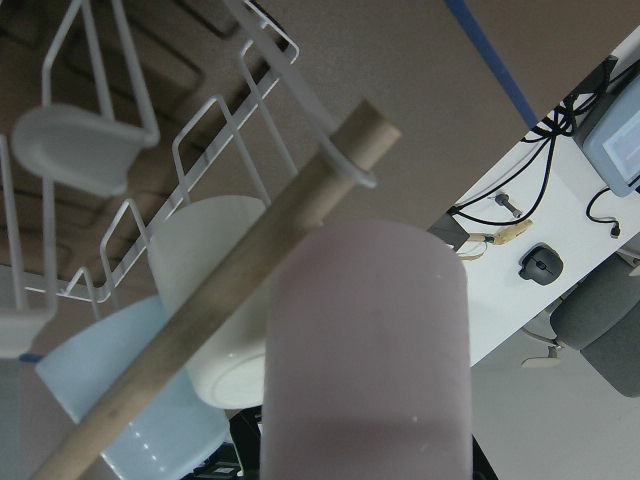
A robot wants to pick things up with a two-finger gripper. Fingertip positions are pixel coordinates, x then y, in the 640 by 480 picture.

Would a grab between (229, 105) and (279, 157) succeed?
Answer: No

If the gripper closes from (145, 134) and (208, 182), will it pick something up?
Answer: Yes

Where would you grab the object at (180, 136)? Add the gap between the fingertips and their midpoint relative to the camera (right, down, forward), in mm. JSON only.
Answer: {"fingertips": [[148, 138], [209, 162]], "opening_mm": 41, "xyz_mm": [-85, -53, 279]}

